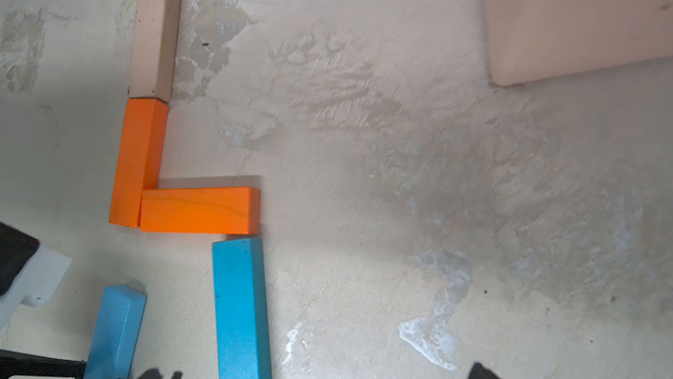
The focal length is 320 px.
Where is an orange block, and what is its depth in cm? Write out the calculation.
Pixel: (147, 111)
Edges: (118, 159), (160, 165)
Size in the image = √((160 - 118)² + (165 - 159)²) = 42 px
Physical size ≈ 3.2 cm
Depth = focal length × physical size / size in the image = 320 × 3.2 / 42 = 24.4 cm
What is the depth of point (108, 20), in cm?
28.7
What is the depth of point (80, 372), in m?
0.24
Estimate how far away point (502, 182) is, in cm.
17.1
